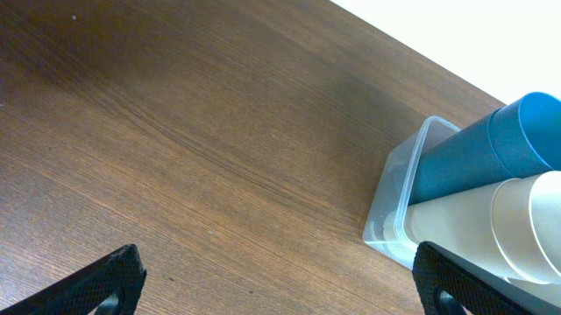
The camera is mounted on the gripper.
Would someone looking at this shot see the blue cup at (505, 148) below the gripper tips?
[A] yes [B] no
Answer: B
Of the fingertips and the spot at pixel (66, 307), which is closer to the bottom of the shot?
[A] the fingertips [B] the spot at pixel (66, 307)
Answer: B
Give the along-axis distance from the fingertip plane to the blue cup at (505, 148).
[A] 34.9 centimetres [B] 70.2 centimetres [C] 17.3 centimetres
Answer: C
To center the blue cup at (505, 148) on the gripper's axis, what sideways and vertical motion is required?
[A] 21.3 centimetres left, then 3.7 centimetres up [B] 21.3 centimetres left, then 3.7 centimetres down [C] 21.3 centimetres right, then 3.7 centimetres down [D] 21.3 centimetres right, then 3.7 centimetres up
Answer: C
